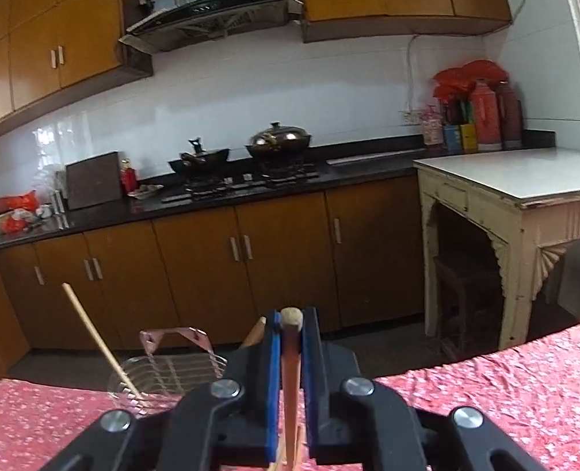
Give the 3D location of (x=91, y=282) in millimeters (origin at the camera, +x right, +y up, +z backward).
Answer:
(-976, -231, -1540)

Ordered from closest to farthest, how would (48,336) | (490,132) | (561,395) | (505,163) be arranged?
(561,395)
(505,163)
(490,132)
(48,336)

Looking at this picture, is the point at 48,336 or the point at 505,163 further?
the point at 48,336

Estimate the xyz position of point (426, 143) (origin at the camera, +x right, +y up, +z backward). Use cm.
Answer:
(75.8, 51.2, -182.5)

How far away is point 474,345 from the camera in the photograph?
3.727 feet

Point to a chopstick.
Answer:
(290, 375)

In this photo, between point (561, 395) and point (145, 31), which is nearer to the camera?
point (561, 395)

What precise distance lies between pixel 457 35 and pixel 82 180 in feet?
7.993

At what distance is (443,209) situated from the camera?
1.336 meters

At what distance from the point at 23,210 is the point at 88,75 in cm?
105.4

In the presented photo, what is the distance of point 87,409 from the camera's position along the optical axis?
1.518 ft

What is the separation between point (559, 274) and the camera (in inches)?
55.56

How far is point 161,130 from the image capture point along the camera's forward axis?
1888 millimetres

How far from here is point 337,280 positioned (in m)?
1.529

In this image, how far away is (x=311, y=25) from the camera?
1.435 metres

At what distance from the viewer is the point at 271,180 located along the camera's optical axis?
5.102 ft

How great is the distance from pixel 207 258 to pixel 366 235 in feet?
2.244

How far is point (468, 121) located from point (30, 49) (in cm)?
248.9
